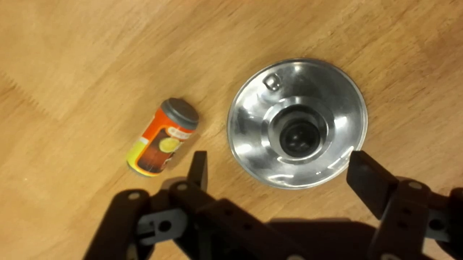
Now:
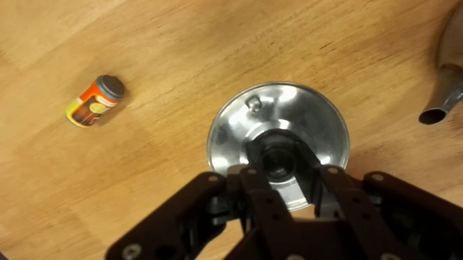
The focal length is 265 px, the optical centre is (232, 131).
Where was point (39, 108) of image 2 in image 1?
[90, 163]
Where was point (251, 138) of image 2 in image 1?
moved
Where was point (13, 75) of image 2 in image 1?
[52, 129]
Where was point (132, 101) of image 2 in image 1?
[208, 126]
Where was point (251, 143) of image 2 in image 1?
moved
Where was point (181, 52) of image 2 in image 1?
[266, 41]
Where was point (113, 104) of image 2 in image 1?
[188, 134]
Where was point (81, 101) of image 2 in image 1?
[147, 140]
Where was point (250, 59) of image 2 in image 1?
[369, 24]
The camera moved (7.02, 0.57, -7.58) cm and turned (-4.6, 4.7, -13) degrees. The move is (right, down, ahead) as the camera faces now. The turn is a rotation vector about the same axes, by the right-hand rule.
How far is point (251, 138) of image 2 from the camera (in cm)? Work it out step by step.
In image 1: it moved, so can't triangulate
Depth ≈ 16.6 cm
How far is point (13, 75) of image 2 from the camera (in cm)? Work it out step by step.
In image 1: (52, 129)
Lens distortion: small
Without the rotation = (52, 129) rotated by (4.6, -4.7, 13) degrees = (24, 61)
Parallax in y = 61 - 75 = -14 px
Pixels from centre = 61 - 131 = -70 px
Depth = (focal length · move down - pixels from centre · move ahead) / parallax = (265 · 0.57 - (-70) · (-7.58)) / (-14) = (151.05 - 530.6) / (-14) = -379.55 / (-14) = 27.1 cm
